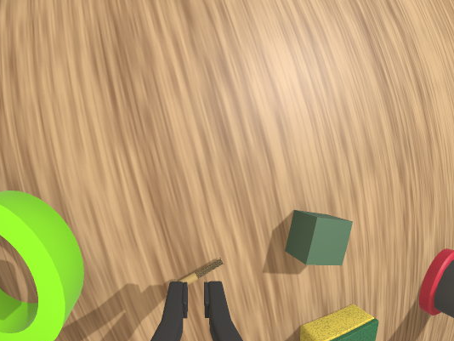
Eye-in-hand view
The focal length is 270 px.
The off-center distance of the bolt from the gripper centerline is 0.004 metres to the right.
The z-distance from the camera to the cube at pixel [318, 238] is 0.167 metres.
For alignment with the surface at [119, 60], the direction of travel is left.
The end-effector-frame vertical offset from the gripper line to the cube at pixel [318, 238] comes out to 0.012 metres up.
Projected onto the approach axis, the distance from the fingertips to the bolt comes to 0.038 metres.
Seen from the hand camera, aiming at the surface at [119, 60] calls for a shift up.
With respect to the fingers, the cube at pixel [318, 238] is located on the right.
Expressed in the hand's own frame, the displacement to the surface at [92, 83] is 0.075 metres to the left, 0.114 metres up and 0.071 metres forward.
